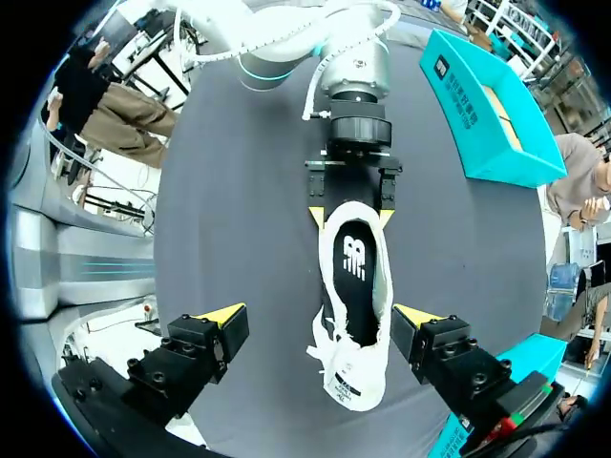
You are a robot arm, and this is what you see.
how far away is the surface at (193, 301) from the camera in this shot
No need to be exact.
around 0.31 meters
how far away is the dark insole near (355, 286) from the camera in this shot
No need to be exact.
around 0.26 meters
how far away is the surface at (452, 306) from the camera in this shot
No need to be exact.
around 0.29 meters
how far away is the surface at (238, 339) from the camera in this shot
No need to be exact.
around 0.09 meters
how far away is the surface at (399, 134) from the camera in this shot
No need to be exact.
around 0.33 meters
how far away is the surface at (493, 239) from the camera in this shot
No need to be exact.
around 0.29 meters
